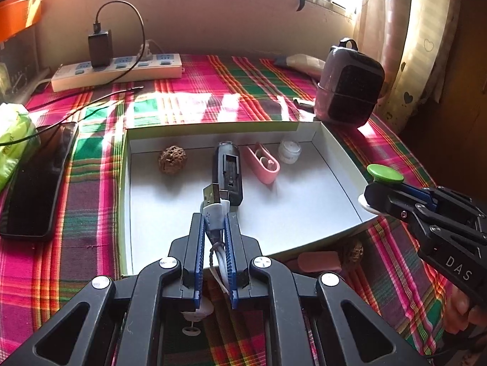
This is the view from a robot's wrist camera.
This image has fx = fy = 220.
After the pink clip at (259, 160) and the green-topped knob at (380, 173) trade places, the pink clip at (259, 160) ends up on which side of where it started in the image, right or left? Right.
Shove the pink clip at (259, 160) toward the green-topped knob at (380, 173): does it go right or left in this picture? Right.
